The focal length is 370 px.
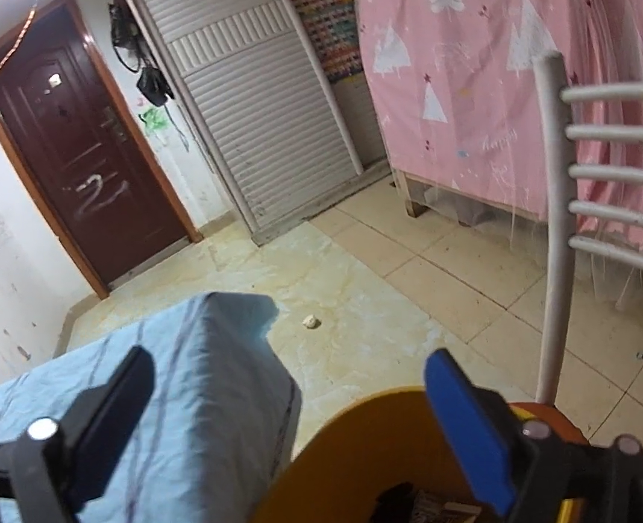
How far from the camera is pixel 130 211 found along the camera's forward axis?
232.0 cm

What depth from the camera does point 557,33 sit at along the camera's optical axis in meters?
0.676

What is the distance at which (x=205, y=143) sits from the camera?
1.782m

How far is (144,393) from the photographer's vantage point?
92mm

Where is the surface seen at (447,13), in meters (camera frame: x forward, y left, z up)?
(0.956, -0.427, 0.793)

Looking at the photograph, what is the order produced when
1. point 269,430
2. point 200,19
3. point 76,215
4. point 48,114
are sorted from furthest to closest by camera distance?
point 76,215 → point 48,114 → point 200,19 → point 269,430

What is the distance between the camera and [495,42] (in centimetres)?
88.1

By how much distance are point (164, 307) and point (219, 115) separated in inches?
43.17

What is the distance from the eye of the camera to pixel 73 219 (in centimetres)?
215.7

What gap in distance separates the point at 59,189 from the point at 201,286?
4.202 feet

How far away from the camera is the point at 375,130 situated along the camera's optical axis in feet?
7.178

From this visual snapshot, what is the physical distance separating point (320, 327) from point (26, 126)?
7.556 ft

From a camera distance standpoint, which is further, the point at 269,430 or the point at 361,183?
the point at 361,183

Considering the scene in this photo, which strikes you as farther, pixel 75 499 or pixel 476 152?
pixel 476 152

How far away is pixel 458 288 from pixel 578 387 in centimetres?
59.0

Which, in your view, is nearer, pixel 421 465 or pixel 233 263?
pixel 421 465

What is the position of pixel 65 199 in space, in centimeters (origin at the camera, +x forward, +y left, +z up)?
(208.8, 174.5, 42.5)

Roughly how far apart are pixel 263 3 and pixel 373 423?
6.606 feet

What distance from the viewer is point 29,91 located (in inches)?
67.21

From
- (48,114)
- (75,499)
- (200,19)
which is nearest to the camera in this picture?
(75,499)

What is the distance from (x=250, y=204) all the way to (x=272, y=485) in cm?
186.1

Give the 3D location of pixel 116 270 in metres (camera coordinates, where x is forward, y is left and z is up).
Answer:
(2.419, 1.496, -0.069)

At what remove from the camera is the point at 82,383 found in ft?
0.859
